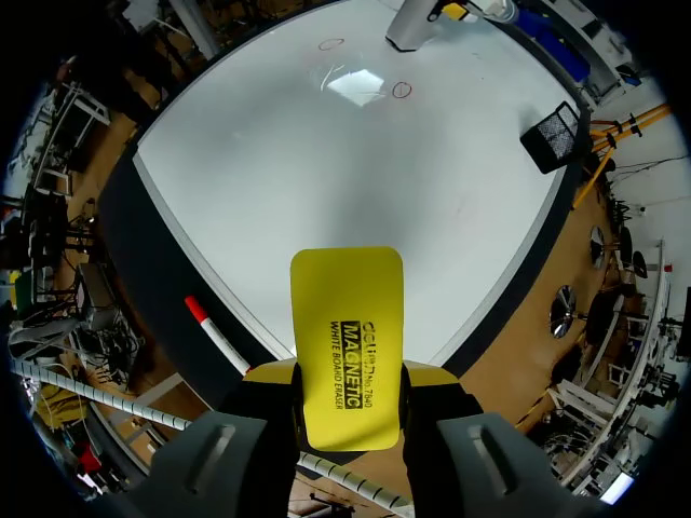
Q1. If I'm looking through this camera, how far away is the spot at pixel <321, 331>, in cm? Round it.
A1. 9

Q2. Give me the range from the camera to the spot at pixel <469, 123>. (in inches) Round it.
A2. 10

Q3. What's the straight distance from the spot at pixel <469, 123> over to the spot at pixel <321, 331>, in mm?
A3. 322

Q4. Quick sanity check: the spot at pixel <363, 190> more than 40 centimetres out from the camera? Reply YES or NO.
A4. NO

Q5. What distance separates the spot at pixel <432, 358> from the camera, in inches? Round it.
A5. 9

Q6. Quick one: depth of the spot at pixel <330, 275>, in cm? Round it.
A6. 10

